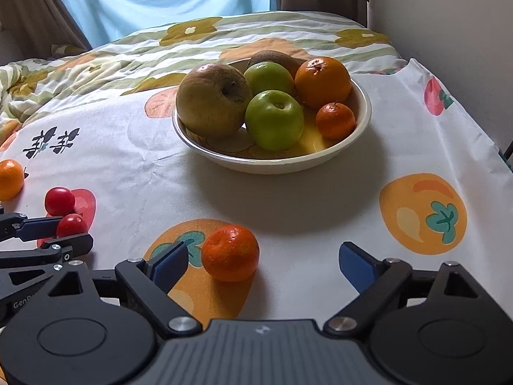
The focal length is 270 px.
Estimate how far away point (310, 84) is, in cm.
25.9
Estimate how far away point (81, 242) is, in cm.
17.8
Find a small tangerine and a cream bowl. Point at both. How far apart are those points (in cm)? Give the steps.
Small tangerine: at (231, 253), depth ≈ 16.1 cm
Cream bowl: at (362, 103), depth ≈ 25.3 cm
Gap in the image plane ≈ 17.2 cm
Depth gap = 25.3 − 16.1 = 9.2 cm
Distance = √(gap in the image plane² + depth gap²) = √(17.2² + 9.2²) = 19.5 cm
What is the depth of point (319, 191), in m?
0.225
